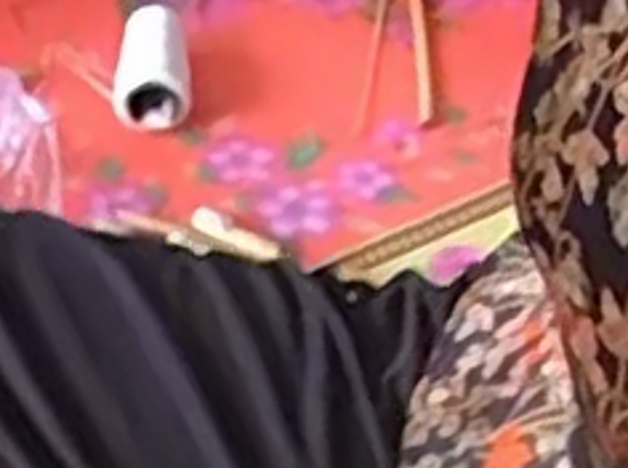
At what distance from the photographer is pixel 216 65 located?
1240 millimetres

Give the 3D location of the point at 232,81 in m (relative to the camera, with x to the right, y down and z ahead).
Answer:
(-0.062, -0.118, 1.219)

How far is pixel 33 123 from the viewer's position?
42.88 inches

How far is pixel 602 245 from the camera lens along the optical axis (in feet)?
0.988

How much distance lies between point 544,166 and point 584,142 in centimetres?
1.9

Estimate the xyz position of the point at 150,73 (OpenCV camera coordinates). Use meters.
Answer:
(-0.118, -0.117, 1.145)

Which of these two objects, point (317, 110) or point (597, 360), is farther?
point (317, 110)

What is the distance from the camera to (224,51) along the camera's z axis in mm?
1259

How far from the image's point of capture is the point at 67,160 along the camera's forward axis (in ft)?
3.639

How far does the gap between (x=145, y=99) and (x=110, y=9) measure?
191 millimetres

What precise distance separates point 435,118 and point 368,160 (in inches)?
2.73

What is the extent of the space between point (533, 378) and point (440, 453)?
1.43 inches

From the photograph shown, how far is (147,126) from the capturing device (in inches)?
45.21

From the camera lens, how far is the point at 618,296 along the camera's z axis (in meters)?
0.299

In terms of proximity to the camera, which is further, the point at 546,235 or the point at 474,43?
the point at 474,43

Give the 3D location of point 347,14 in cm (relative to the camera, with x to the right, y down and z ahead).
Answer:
(2.7, -18.0, 130.9)

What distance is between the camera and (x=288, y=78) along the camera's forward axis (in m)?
1.229

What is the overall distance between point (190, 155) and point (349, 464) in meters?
0.662

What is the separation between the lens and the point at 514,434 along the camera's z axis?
1.357 feet

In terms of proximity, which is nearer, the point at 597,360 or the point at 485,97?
the point at 597,360
